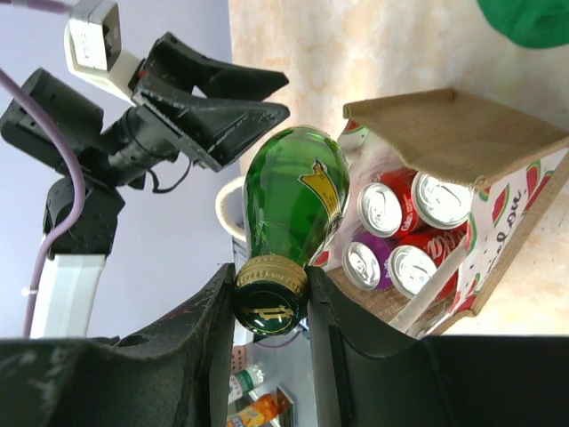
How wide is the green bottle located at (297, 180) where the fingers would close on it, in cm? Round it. I'd say 4 cm.
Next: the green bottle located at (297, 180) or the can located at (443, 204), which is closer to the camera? The green bottle, by the look of it.
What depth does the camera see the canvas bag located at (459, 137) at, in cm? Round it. 30 cm or so.
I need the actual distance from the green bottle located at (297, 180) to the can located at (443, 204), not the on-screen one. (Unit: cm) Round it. The distance is about 16 cm.
